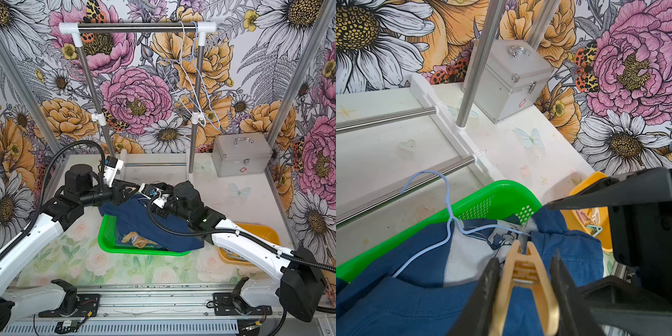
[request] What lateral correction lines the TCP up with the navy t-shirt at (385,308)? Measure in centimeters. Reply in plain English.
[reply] To line the gripper up with the navy t-shirt at (385,308), it needs to move 13.4 cm to the left.
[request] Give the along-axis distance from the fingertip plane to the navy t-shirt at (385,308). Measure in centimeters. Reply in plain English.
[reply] Counting only the direction the gripper points, the navy t-shirt at (385,308) is ahead of the jaw tips by 3.9 cm.
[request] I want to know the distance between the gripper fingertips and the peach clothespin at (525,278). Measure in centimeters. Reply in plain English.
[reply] The distance from the fingertips to the peach clothespin at (525,278) is 0.6 cm.
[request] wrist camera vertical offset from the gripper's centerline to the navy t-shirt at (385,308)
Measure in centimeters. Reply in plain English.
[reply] In the gripper's frame, the navy t-shirt at (385,308) sits relative to its pointing line, up or down, at 10.8 cm down.
